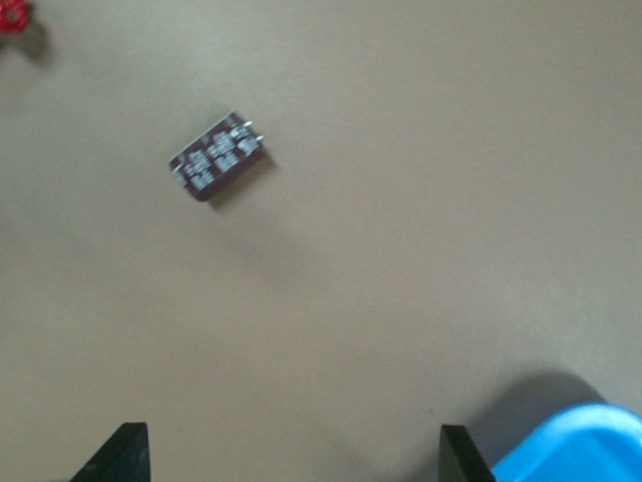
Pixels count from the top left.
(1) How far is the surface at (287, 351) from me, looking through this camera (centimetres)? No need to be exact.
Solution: 29 centimeters
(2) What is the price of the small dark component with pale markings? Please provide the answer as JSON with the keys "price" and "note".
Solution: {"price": null, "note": "The price cannot be determined from the photo."}
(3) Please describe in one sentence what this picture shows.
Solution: The picture shows a dark brown cylindrical capacitor lying on a plain beige surface, with part of a blue object at the lower right, part of a red object at the upper left, and two dark gripper tips along the lower edge.
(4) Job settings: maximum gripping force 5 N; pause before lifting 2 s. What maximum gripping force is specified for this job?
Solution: The maximum gripping force specified is 5 N.
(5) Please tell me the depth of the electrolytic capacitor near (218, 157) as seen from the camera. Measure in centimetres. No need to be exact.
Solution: 26 centimeters
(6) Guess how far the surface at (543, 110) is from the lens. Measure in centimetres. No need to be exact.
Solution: 28 centimeters
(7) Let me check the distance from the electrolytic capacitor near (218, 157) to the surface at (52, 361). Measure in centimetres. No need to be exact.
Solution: 17 centimeters
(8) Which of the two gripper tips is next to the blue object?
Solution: The right gripper tip is next to the blue object.
